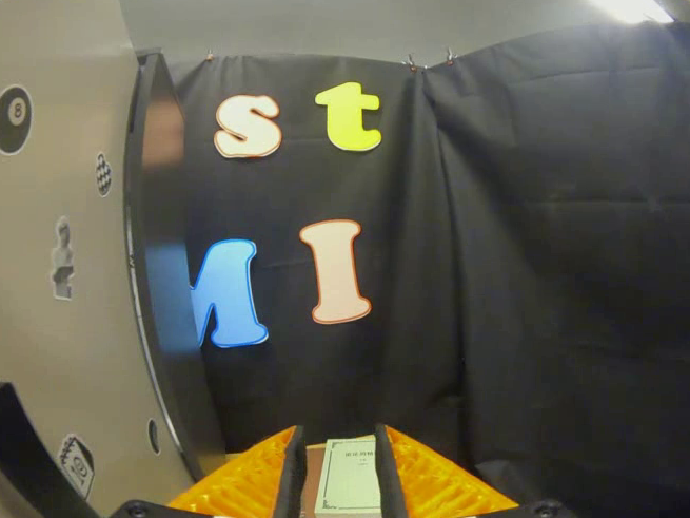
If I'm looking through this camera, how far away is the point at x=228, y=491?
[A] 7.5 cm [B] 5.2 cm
[A]
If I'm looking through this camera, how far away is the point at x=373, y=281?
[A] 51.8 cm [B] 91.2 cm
[B]
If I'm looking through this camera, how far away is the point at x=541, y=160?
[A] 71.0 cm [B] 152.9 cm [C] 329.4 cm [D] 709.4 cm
[A]
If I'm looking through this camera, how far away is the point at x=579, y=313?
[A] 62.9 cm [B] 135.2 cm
[A]
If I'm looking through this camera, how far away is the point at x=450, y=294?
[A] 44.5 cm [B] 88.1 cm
[B]
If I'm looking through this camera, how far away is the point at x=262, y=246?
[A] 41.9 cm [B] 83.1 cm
[B]
